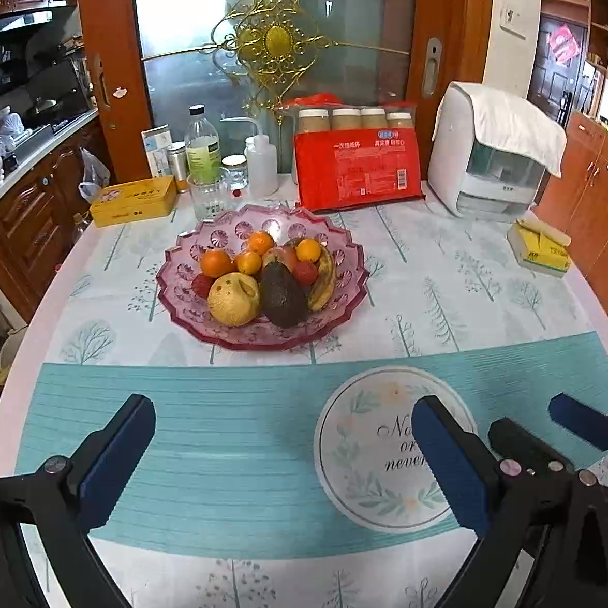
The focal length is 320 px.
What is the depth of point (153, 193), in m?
0.591
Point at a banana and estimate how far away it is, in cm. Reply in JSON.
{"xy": [326, 282], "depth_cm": 40.6}
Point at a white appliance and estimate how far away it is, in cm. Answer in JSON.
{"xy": [481, 181], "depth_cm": 51.2}
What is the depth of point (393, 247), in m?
0.535
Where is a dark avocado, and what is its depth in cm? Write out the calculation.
Location: (282, 296)
Endpoints: (261, 273), (298, 322)
Apparent span = √((298 − 261)² + (322 − 273)²) = 61 px
Physical span ≈ 7.5 cm
Distance = focal length × physical span / apparent span = 320 × 7.5 / 61 = 39.3 cm
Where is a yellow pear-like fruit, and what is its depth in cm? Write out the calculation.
Location: (234, 296)
Endpoints: (233, 272), (233, 325)
Apparent span = 325 − 272 = 53 px
Physical span ≈ 6.6 cm
Distance = focal length × physical span / apparent span = 320 × 6.6 / 53 = 39.8 cm
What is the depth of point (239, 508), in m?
0.280
